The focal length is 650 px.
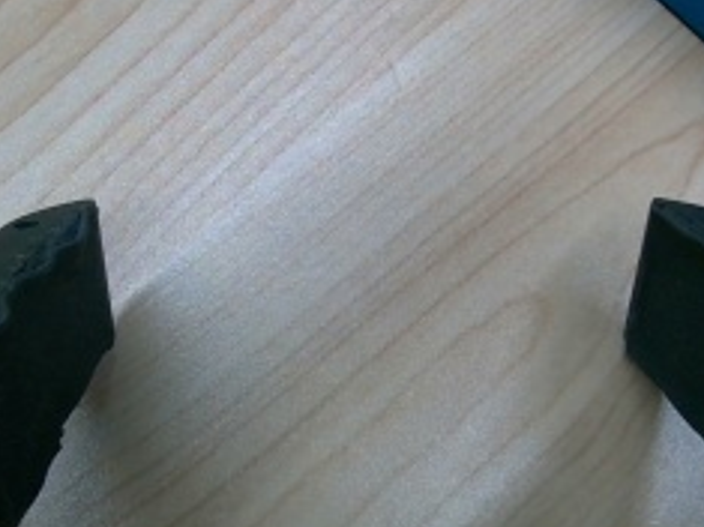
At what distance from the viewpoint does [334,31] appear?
124 mm

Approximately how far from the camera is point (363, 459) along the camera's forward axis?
0.093m

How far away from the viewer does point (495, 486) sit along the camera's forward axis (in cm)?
9.2

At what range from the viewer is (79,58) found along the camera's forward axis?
11.9 cm

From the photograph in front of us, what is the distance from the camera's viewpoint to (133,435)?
93 mm

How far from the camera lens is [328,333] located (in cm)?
10.0

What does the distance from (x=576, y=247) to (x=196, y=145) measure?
0.067 metres

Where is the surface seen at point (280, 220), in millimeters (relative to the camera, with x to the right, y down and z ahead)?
(-12, -7, 108)

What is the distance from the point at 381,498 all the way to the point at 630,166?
0.231ft

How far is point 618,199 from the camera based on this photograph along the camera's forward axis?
11.2 cm

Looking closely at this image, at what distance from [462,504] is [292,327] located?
35mm

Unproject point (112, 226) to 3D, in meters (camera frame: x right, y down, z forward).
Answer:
(-0.040, -0.006, 0.106)

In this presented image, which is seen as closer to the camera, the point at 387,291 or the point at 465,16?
the point at 387,291

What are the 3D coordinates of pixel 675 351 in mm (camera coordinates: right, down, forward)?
(41, 11, 85)

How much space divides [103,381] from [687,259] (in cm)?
8.2

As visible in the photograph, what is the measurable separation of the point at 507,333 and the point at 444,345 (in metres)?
0.010

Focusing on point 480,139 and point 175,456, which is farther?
point 480,139

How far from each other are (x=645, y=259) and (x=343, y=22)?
0.071 meters

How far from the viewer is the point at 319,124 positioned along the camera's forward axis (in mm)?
115

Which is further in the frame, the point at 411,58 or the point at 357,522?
the point at 411,58

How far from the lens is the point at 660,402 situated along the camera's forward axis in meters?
0.098
